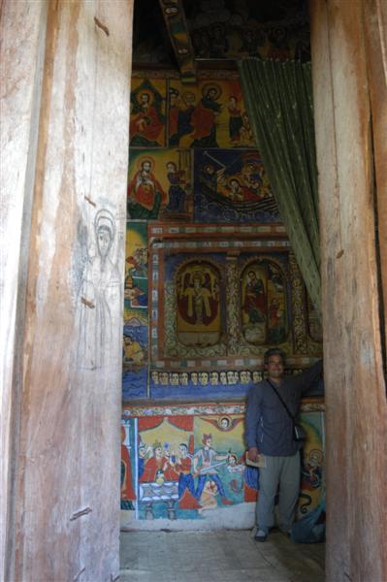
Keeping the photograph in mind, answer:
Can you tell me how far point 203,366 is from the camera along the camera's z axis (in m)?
5.95

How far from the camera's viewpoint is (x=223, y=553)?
466 centimetres

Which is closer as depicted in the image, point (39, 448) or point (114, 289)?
point (39, 448)

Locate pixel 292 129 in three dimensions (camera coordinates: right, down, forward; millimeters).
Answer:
(755, -1232, 4109)

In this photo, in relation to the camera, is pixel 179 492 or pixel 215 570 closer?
pixel 215 570

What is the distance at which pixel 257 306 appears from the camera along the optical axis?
6.32 metres

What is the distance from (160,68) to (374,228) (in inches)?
209

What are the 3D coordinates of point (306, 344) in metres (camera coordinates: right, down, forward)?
(1.27, 0.60, 6.05)

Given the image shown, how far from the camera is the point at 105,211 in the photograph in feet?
7.29

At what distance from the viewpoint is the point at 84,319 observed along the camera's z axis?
2059 millimetres

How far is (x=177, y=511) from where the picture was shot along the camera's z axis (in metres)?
5.59

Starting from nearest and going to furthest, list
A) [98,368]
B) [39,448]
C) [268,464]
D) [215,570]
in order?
1. [39,448]
2. [98,368]
3. [215,570]
4. [268,464]

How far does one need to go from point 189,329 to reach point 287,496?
6.95 feet

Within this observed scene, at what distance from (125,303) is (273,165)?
8.56 feet

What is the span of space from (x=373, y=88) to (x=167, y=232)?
4198 mm

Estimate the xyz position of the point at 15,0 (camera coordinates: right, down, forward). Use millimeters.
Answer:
(-667, -1086, 2014)

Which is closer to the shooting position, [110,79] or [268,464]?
[110,79]

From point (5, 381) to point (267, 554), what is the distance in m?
3.65

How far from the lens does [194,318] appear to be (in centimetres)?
639

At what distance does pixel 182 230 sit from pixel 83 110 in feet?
13.2

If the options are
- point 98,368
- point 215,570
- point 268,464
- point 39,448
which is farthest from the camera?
point 268,464

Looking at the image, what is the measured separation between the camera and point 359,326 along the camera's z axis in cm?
210

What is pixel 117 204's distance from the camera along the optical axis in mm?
2297
